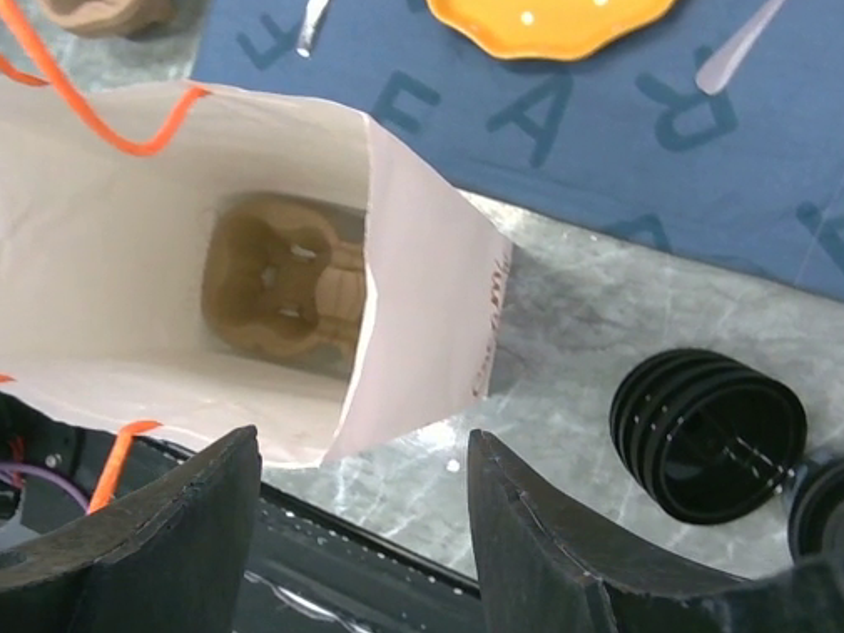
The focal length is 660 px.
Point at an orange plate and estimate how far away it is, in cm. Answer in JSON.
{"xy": [555, 14], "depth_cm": 41.7}
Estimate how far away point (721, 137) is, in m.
0.395
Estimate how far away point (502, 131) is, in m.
0.440
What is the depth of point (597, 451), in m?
0.434
